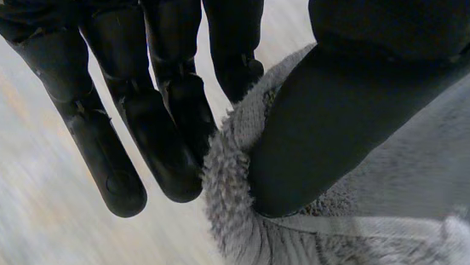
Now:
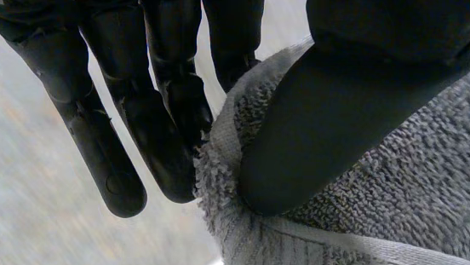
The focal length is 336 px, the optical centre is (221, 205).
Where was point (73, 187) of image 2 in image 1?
[150, 256]
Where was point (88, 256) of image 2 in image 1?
out of view
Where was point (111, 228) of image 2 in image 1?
out of view
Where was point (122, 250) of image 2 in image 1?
out of view
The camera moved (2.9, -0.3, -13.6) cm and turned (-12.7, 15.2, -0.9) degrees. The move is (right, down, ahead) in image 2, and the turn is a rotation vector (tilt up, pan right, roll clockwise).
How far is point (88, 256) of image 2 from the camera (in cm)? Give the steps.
Match in image 1: out of view, so can't triangulate
Depth by eye ≈ 62.1 cm
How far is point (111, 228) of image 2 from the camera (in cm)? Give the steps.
Match in image 1: out of view, so can't triangulate
Depth by eye ≈ 62.9 cm
